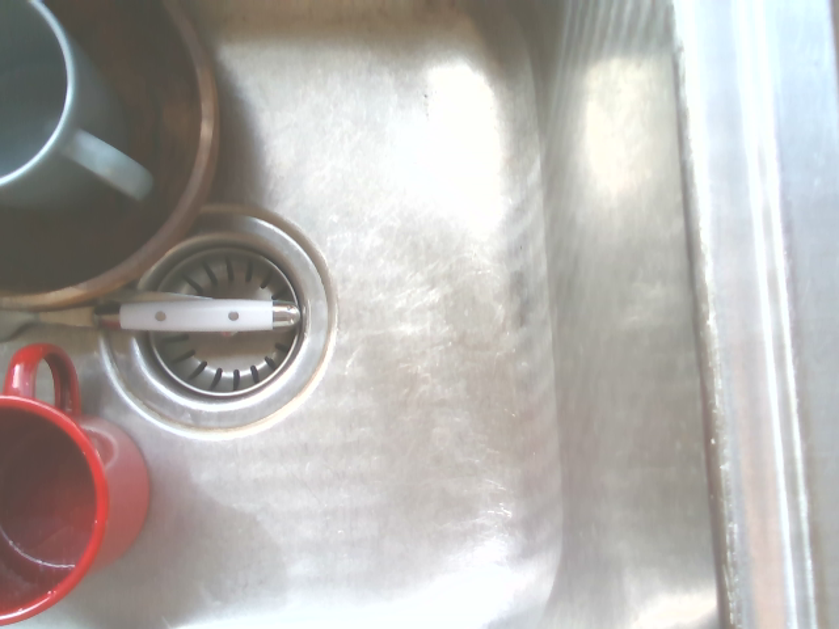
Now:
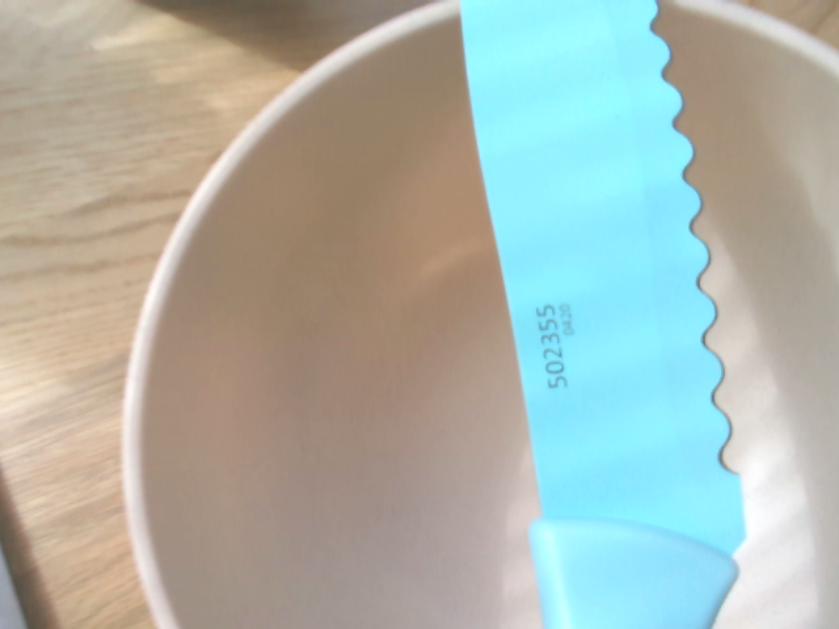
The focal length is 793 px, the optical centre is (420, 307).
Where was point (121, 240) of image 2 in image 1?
out of view
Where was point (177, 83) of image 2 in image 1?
out of view
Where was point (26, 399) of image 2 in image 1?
out of view
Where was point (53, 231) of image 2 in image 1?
out of view
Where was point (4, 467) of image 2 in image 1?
out of view
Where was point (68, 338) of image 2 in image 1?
out of view
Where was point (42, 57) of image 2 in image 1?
out of view
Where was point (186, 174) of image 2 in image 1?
out of view
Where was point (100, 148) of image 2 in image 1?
out of view
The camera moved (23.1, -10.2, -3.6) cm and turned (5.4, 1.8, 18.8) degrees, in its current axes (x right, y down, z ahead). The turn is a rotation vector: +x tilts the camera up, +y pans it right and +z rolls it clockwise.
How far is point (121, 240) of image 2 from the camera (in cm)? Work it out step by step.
Match in image 1: out of view, so can't triangulate
Depth ~ 27.9 cm
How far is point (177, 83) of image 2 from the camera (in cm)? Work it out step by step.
Match in image 1: out of view, so can't triangulate
Depth ~ 28.7 cm
